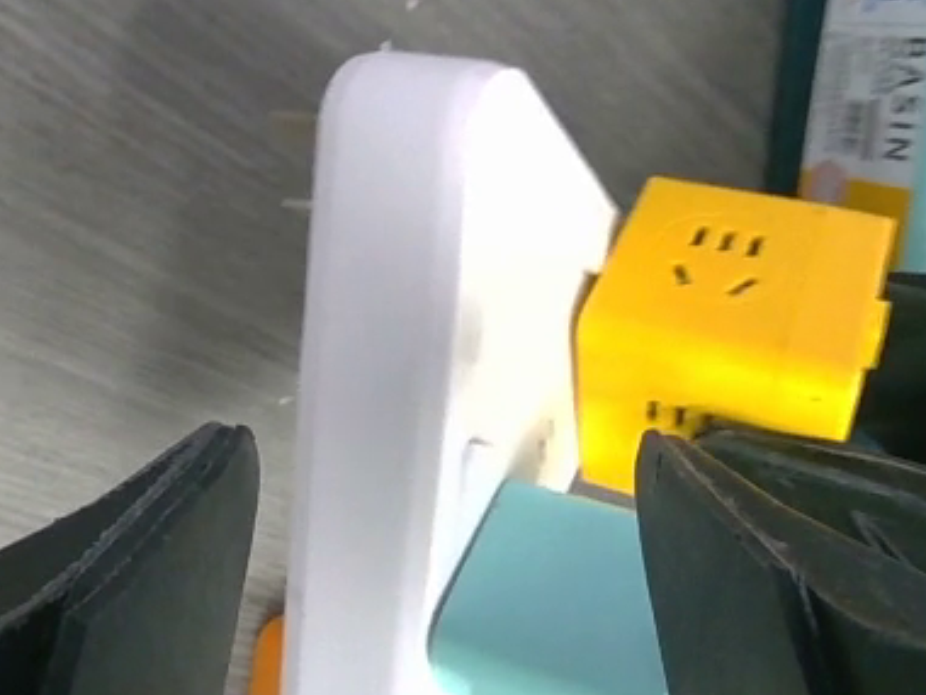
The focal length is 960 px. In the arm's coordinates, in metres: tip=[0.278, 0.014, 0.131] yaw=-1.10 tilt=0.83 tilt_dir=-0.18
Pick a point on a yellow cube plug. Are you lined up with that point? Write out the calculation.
Yellow cube plug: at (735, 304)
Going straight down, the gripper lands at: (403, 423)
Gap right in the image ≈ 0.082 m
Gap up in the image ≈ 0.010 m
Image right, in the arm's axes = (cos(yaw), sin(yaw)) = (cos(-1.10), sin(-1.10)) = (0.454, -0.891)
Image up, in the arm's axes = (-sin(yaw), cos(yaw)) = (0.891, 0.454)
Move = gap right × image right + gap up × image up = 0.082 × (0.454, -0.891) + 0.010 × (0.891, 0.454) = (0.046, -0.069) m
Goal = tip + move = (0.278, 0.014) + (0.046, -0.069) = (0.324, -0.055) m
Length of the move = √(0.046² + (-0.069)²) = 0.083 m
Lined up (within 0.02 m)? 0.083 ≥ 0.02, so no
